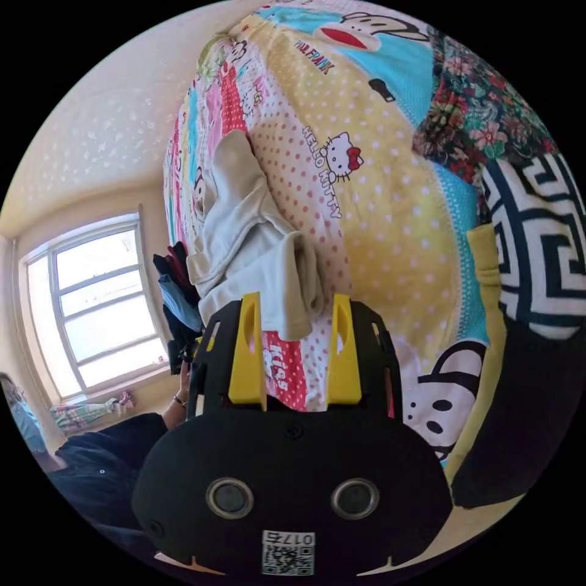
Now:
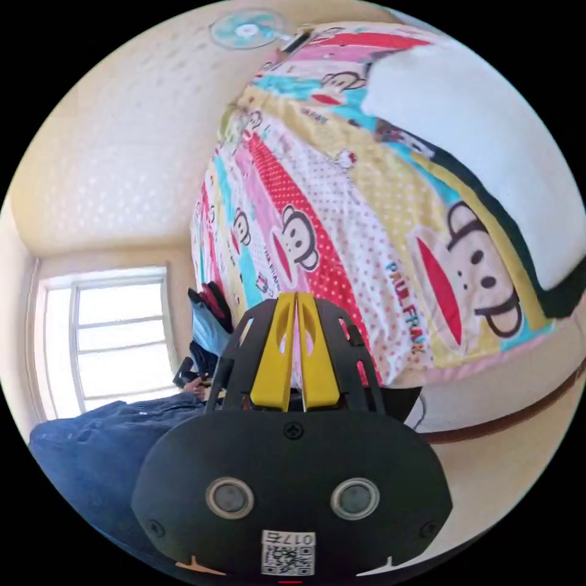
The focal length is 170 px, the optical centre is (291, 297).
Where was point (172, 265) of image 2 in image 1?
[145, 209]
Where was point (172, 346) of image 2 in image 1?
[150, 297]
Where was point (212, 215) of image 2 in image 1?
[179, 163]
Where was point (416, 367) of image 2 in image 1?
hidden
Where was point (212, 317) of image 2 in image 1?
[178, 291]
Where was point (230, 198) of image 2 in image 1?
[195, 148]
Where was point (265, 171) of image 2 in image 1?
[228, 127]
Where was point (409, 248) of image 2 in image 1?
hidden
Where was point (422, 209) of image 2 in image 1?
[425, 325]
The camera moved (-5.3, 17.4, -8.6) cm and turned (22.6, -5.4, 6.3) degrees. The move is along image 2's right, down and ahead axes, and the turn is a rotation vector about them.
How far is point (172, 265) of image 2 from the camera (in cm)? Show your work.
In image 1: (145, 209)
Lens distortion: too large to triangulate
Depth by eye ≈ 156.1 cm
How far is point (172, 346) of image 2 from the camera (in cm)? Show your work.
In image 1: (150, 297)
Lens distortion: too large to triangulate
Depth by eye ≈ 141.0 cm
